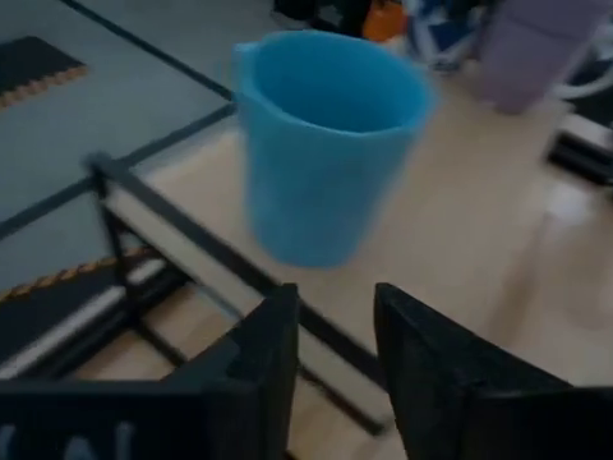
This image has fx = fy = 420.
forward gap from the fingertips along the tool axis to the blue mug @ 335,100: 6 inches
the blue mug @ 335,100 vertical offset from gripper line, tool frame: Up: 2 inches
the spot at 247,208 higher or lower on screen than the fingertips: Higher
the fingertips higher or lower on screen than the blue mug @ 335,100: Lower
